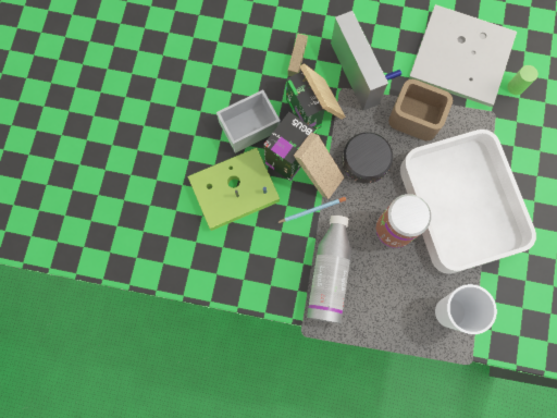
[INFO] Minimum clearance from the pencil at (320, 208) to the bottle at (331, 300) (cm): 3
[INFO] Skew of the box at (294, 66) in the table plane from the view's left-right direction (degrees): 76
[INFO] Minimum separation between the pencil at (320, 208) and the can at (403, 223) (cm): 6
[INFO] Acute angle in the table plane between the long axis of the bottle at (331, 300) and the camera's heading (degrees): 10
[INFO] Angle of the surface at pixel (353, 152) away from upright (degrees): 89
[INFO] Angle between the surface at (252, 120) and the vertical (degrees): 90
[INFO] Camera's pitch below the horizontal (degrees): 77
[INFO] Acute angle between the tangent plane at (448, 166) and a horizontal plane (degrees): 0
